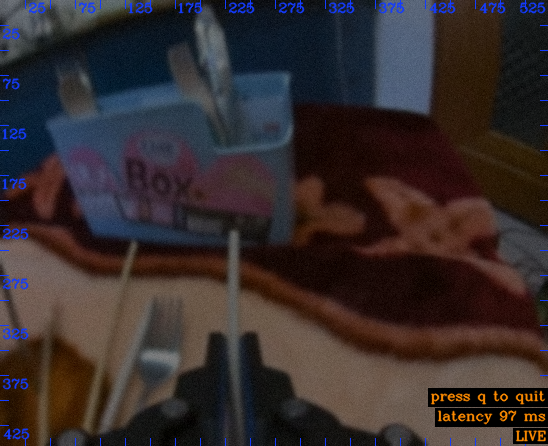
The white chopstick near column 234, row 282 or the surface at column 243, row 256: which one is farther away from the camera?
the surface at column 243, row 256
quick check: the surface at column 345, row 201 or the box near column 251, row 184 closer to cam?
the box near column 251, row 184
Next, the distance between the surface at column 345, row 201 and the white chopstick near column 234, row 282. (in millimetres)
170 mm
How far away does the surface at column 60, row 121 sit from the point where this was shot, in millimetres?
219 mm
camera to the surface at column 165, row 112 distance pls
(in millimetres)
192 mm
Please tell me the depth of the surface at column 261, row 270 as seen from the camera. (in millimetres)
222 mm
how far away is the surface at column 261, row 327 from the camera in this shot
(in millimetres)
186 mm
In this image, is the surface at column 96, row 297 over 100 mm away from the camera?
yes
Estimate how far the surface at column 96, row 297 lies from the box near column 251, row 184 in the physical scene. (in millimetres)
133 mm
